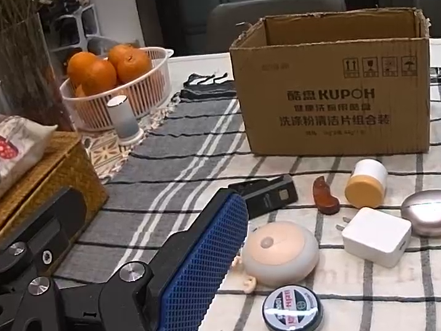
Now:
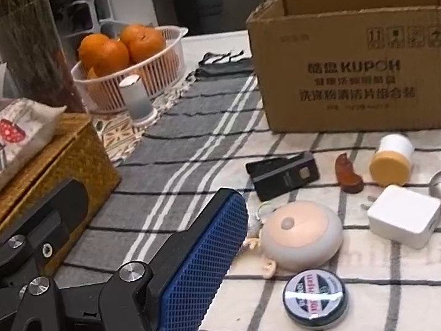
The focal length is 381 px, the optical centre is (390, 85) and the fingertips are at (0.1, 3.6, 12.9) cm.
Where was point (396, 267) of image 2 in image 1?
[369, 285]
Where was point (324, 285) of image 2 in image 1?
[301, 300]
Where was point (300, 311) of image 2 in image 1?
[279, 324]
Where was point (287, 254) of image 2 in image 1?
[267, 271]
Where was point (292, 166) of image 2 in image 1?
[272, 188]
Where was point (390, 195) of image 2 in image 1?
[364, 216]
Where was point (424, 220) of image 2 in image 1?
[396, 240]
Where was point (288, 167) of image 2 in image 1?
[268, 189]
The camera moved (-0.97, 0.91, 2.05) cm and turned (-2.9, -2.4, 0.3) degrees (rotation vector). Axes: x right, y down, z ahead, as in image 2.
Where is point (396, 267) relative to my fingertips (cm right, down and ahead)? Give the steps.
Same point in image 1: (369, 285)
Lens distortion: too large to triangulate
Depth by eye: about 28.3 cm
Right of the camera: about 0.6 cm
Down from the camera: about 14.7 cm
From the fingertips = (right, down, depth) - fingertips = (0.6, 14.7, 28.3) - (0.1, 3.6, 12.9) = (0.5, 11.1, 15.4) cm
Between the fingers? no
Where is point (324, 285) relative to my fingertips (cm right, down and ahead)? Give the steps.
Same point in image 1: (301, 300)
Lens distortion: too large to triangulate
Depth by eye: about 25.1 cm
Right of the camera: about -4.8 cm
Down from the camera: about 14.8 cm
From the fingertips = (right, down, depth) - fingertips = (-4.8, 14.8, 25.1) - (0.1, 3.6, 12.9) = (-4.9, 11.2, 12.2) cm
Between the fingers? no
